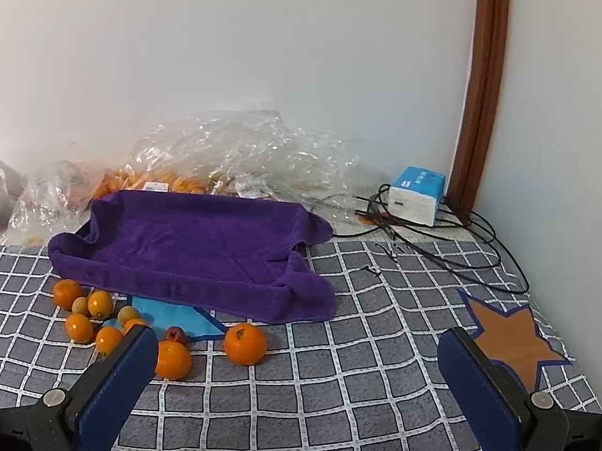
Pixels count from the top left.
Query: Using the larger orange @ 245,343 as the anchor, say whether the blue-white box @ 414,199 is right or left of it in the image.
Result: right
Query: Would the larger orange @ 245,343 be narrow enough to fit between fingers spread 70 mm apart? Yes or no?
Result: yes
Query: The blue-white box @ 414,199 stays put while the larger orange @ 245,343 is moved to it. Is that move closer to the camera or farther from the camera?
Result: farther
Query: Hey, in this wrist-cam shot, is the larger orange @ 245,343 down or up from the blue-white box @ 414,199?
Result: down
